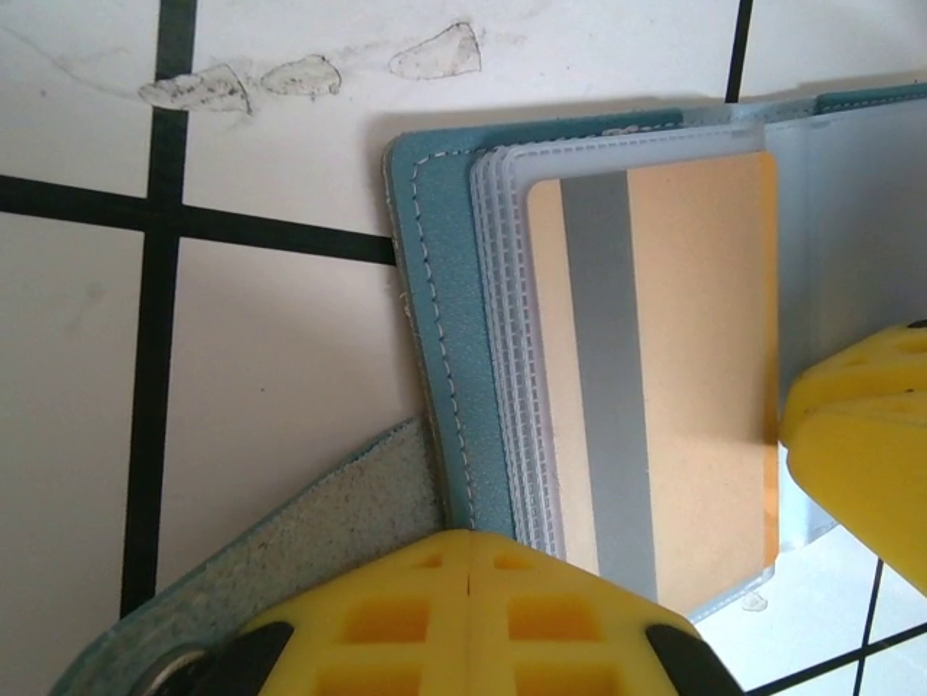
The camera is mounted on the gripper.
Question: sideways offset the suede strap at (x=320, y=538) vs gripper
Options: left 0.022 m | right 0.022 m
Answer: left 0.022 m

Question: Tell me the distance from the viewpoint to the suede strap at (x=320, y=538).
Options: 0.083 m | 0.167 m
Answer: 0.083 m

